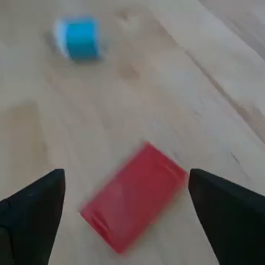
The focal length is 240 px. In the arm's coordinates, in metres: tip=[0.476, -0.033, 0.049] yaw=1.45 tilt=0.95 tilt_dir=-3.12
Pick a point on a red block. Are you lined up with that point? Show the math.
Red block: at (132, 195)
Where the gripper would land if it went straight down: (132, 199)
Error right in the image ≈ 0.001 m
Error up in the image ≈ 0.003 m
Image right, in the arm's axes = (cos(yaw), sin(yaw)) = (cos(1.45), sin(1.45)) = (0.121, 0.993)
Image up, in the arm's axes = (-sin(yaw), cos(yaw)) = (-0.993, 0.121)
Move = error right × image right + error up × image up = 0.001 × (0.121, 0.993) + 0.003 × (-0.993, 0.121) = (-0.003, 0.001) m
Target = tip + move = (0.476, -0.033) + (-0.003, 0.001) = (0.473, -0.032) m
Length of the move = √((-0.003)² + 0.001²) = 0.003 m
Lined up (within 0.02 m)? 0.003 < 0.02, so yes
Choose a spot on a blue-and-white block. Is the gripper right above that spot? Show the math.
Blue-and-white block: at (78, 38)
Where the gripper would land if it went straight down: (132, 199)
Error right in the image ≈ -0.036 m
Error up in the image ≈ 0.137 m
Image right, in the arm's axes = (cos(yaw), sin(yaw)) = (cos(1.45), sin(1.45)) = (0.121, 0.993)
Image up, in the arm's axes = (-sin(yaw), cos(yaw)) = (-0.993, 0.121)
Move = error right × image right + error up × image up = -0.036 × (0.121, 0.993) + 0.137 × (-0.993, 0.121) = (-0.140, -0.019) m
Target = tip + move = (0.476, -0.033) + (-0.140, -0.019) = (0.336, -0.052) m
Length of the move = √((-0.140)² + (-0.019)²) = 0.141 m
Lined up (within 0.02 m)? 0.141 ≥ 0.02, so no
